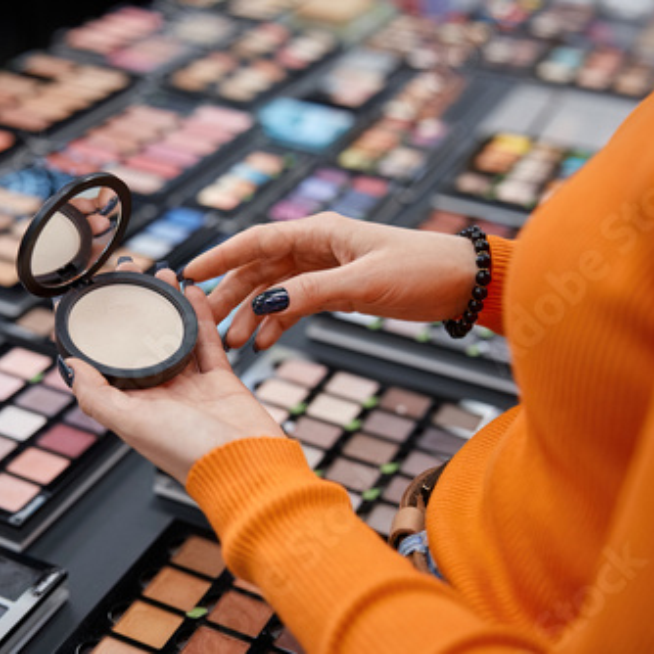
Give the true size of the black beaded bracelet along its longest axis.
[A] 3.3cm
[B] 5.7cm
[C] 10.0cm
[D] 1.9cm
[B] 5.7cm
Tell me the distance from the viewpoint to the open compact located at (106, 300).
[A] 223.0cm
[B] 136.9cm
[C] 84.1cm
[C] 84.1cm
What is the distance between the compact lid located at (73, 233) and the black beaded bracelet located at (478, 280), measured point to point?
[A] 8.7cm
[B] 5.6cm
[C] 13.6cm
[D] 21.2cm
[D] 21.2cm
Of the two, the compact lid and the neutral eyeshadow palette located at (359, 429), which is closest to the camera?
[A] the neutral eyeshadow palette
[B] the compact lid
[B] the compact lid
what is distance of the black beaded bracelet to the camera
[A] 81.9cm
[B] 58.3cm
[A] 81.9cm
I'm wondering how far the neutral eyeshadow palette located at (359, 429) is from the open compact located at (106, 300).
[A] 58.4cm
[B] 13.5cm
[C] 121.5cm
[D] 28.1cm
[D] 28.1cm
